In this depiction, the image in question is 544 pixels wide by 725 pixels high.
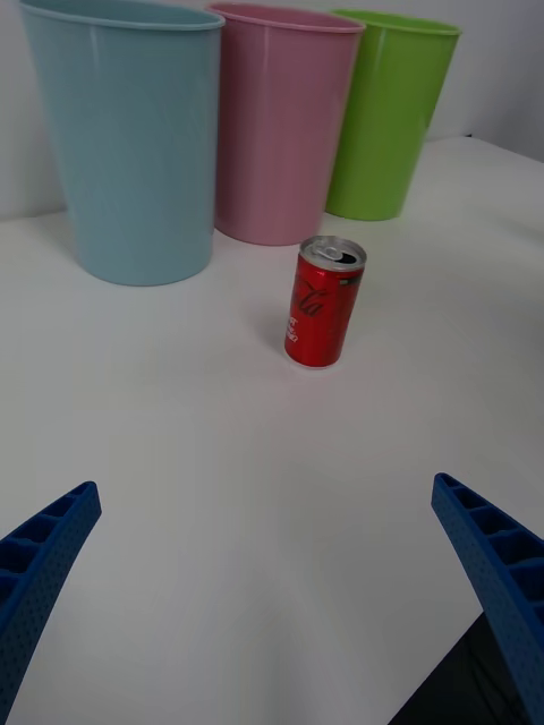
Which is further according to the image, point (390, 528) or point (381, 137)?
point (381, 137)

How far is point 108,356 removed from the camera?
1.261 feet

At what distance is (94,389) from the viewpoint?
0.354 metres

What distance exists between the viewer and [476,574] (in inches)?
4.62

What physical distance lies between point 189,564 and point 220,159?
1.403ft

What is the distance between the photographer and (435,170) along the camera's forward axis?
0.830 metres

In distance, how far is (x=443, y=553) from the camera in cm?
27.8

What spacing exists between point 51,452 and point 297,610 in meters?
0.191

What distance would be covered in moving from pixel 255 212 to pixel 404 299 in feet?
0.660

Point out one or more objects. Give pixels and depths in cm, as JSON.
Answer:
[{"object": "small red aluminium can", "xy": [322, 301], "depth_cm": 34.4}]

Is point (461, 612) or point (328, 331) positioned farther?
point (328, 331)

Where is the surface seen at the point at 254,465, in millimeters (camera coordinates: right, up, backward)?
(-11, -70, -312)

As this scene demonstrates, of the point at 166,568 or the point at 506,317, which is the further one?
the point at 506,317

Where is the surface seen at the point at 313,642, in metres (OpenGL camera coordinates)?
(0.023, -0.147, -0.233)

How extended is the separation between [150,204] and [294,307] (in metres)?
0.171

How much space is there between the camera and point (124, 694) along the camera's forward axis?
0.686 feet

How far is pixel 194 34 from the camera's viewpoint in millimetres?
336

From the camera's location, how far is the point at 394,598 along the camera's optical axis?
0.255 metres
